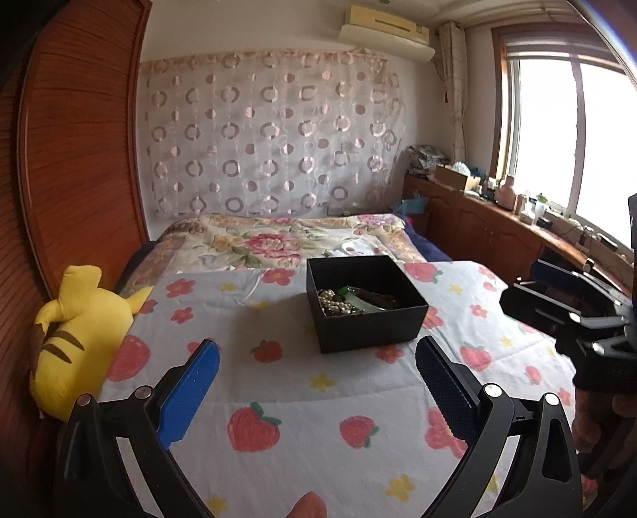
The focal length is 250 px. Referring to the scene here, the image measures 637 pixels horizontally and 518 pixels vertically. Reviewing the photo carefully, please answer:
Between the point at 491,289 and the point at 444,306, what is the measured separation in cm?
15.0

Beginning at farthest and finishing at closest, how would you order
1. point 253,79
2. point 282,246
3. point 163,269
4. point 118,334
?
point 253,79
point 282,246
point 163,269
point 118,334

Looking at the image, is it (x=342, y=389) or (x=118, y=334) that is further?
(x=118, y=334)

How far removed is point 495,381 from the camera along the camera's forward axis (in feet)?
0.719

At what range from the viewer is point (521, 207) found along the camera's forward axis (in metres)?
1.174

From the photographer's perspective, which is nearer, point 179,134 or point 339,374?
point 339,374

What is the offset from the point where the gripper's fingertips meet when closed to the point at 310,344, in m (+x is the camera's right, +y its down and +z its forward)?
(-0.008, 0.052, 0.151)

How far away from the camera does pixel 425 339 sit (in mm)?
102

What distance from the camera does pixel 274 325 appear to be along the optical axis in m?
0.306

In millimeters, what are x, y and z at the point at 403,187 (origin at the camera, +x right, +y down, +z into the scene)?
(832, -815, 2201)

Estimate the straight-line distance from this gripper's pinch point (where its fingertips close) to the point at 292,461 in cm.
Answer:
13.0

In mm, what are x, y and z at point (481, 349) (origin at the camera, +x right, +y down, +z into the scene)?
(223, 107, 268)

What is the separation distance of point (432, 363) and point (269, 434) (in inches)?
6.56

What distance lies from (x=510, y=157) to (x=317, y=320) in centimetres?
220.1

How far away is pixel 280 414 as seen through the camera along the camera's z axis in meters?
0.200

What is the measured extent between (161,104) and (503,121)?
2785mm

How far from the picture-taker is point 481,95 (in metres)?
1.347

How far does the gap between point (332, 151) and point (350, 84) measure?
0.652 metres

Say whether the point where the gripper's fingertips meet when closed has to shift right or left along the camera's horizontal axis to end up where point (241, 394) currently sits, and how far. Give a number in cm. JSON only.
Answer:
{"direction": "left", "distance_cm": 7.6}

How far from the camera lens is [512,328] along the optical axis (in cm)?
29.8

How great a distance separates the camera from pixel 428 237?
75.44 inches

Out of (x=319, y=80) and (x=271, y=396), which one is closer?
(x=271, y=396)

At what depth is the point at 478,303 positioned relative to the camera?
1.168ft

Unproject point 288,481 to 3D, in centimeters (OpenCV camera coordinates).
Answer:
(-2.4, 17.0, 14.3)

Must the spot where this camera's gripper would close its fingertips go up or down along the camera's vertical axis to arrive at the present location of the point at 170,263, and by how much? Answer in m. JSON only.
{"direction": "up", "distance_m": 0.064}

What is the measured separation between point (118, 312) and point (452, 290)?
0.739 m

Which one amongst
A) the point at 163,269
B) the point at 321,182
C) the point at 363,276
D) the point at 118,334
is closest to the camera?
the point at 363,276
